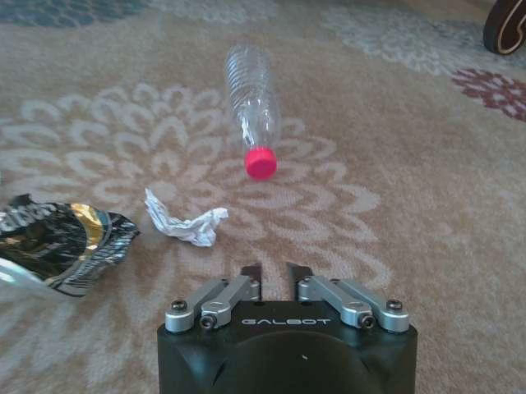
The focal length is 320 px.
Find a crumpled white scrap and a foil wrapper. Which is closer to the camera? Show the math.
Crumpled white scrap: pixel (185, 224), depth ≈ 27.8 cm
Foil wrapper: pixel (57, 241), depth ≈ 22.9 cm
Comparison: 22.9 < 27.8
Closer: foil wrapper
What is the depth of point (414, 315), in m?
0.260
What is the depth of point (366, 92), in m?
0.533
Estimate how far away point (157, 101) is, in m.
0.429
